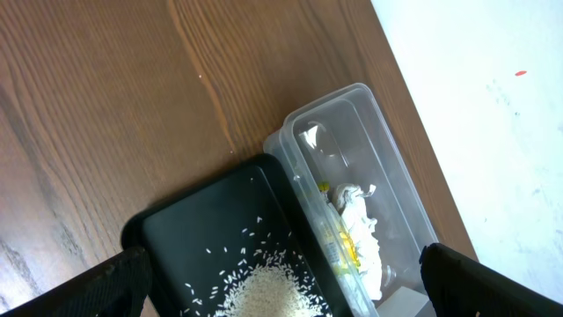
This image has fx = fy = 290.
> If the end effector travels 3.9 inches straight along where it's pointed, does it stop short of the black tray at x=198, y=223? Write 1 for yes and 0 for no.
1
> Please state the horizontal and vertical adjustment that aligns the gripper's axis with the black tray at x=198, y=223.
left: 4.0 inches, down: 5.7 inches
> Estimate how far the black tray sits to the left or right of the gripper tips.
left: 4.0 inches
